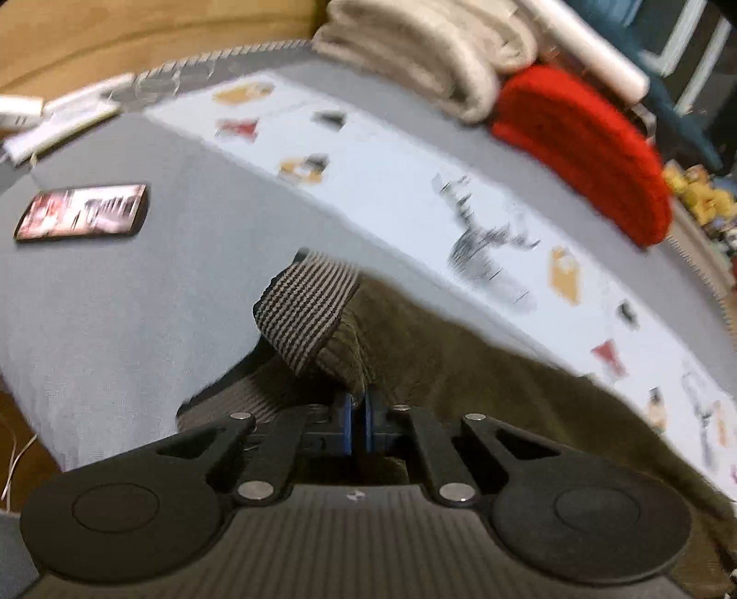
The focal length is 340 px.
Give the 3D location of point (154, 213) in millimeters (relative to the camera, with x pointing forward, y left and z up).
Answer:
(301, 214, 102)

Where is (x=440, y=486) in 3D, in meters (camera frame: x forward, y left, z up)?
(0.063, -0.016, -0.035)

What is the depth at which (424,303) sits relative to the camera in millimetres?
342

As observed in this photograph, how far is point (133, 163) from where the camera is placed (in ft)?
1.09

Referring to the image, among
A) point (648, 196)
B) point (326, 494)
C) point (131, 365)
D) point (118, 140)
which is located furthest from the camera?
point (648, 196)

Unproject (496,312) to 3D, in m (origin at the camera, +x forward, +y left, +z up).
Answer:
(0.370, -0.152, 0.000)

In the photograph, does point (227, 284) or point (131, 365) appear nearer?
point (131, 365)

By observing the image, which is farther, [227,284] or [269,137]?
[269,137]

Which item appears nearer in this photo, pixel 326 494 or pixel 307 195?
pixel 326 494

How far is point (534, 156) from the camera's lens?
2.451 ft

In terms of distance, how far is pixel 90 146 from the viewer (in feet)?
1.06

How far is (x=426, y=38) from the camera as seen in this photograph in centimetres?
62.8

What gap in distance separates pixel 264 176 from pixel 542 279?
0.40 m

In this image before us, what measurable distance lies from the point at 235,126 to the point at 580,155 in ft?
2.54

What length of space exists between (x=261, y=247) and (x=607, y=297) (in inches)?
21.61

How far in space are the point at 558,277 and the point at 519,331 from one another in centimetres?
17.0

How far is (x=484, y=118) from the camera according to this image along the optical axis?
71.3 cm

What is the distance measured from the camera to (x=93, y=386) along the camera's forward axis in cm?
19.5

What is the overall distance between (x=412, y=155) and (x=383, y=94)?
0.993 feet

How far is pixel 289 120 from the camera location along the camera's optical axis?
1.586ft

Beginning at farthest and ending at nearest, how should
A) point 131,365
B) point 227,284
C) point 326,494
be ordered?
point 227,284 → point 131,365 → point 326,494

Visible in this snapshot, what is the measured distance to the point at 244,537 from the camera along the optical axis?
4.7 centimetres

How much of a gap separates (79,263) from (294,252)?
217mm
